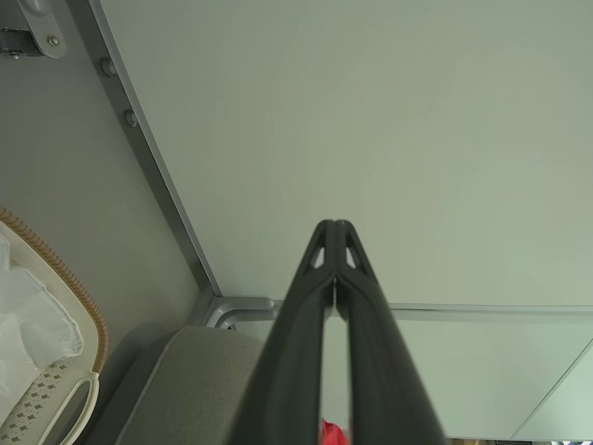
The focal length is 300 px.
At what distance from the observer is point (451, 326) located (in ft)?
2.804

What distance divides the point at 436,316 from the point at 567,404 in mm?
759

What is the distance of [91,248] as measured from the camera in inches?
23.82

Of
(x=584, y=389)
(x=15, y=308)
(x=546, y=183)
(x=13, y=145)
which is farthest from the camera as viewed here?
(x=584, y=389)

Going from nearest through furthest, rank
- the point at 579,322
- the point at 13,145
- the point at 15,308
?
the point at 15,308 → the point at 13,145 → the point at 579,322

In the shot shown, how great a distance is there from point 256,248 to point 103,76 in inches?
19.46

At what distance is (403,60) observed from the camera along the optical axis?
46.7 centimetres

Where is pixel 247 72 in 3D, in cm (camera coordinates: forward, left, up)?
(53.0, 8.5, 26.5)

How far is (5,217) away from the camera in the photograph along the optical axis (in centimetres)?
32.7

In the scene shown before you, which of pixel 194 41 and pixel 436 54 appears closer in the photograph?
pixel 436 54

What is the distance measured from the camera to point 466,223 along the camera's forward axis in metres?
0.641

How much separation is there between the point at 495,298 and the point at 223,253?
29.64 inches

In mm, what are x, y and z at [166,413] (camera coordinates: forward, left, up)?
(538, 220, -327)

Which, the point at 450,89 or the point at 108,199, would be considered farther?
the point at 108,199

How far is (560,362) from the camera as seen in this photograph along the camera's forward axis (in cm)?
87.1

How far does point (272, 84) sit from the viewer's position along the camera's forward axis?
534 millimetres

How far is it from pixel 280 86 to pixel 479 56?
332 millimetres

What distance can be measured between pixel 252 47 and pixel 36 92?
353 millimetres

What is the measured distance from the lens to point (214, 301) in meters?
0.962

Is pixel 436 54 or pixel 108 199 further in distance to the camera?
pixel 108 199

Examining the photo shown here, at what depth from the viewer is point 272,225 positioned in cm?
74.6

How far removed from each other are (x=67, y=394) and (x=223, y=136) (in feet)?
1.555

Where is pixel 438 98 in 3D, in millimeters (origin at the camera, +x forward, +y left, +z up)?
(491, -247, 215)
